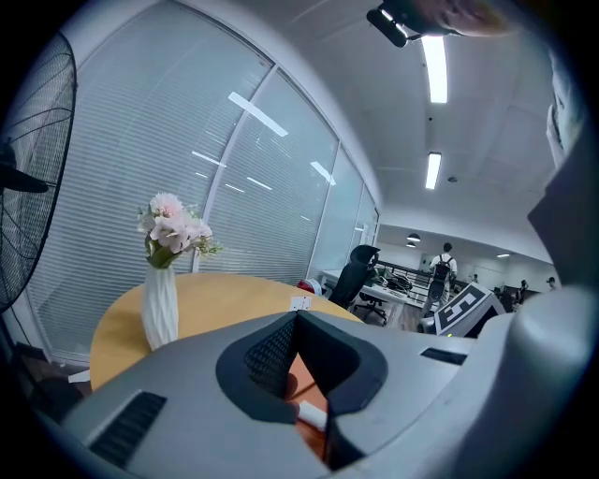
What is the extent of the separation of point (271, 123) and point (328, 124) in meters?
0.838

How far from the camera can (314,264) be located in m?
1.641

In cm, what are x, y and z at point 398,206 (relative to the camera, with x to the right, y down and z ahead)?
(291.7, -98.7, 363.8)

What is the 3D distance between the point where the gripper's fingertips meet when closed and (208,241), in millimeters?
217

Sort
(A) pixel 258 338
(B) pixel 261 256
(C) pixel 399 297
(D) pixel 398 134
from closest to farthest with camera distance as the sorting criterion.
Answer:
1. (A) pixel 258 338
2. (B) pixel 261 256
3. (C) pixel 399 297
4. (D) pixel 398 134

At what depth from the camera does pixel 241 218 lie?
0.868 m

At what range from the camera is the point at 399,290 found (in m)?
1.449

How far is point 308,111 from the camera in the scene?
107.8 cm

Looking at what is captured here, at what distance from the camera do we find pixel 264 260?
3.518 ft

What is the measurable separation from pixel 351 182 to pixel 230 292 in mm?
2096

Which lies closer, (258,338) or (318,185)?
(258,338)

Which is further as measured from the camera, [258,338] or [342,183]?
[342,183]

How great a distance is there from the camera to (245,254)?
0.939 m

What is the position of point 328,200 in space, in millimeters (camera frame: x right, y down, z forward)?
(343, -458, 1608)

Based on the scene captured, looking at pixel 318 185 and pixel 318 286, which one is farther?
pixel 318 185

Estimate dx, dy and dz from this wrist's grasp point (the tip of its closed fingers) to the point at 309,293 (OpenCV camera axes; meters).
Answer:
(0.055, 0.305, 0.792)

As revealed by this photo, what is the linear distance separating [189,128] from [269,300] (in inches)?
38.78

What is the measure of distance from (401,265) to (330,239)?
4.095 meters

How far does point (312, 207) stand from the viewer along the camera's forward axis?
1.387 m

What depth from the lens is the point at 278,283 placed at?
92.6 cm

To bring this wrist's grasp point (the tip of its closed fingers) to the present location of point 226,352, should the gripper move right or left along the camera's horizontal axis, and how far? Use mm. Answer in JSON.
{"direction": "left", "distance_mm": 41}

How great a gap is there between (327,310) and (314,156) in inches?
52.17

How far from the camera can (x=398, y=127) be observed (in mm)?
1869

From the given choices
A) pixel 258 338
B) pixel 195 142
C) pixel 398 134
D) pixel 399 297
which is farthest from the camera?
pixel 398 134

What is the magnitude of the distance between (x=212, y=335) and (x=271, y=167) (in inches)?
41.99

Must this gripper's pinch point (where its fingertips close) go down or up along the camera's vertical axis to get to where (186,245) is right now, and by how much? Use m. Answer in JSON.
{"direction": "up", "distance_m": 0.044}

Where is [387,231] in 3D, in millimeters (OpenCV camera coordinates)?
(2844, -257, 4124)
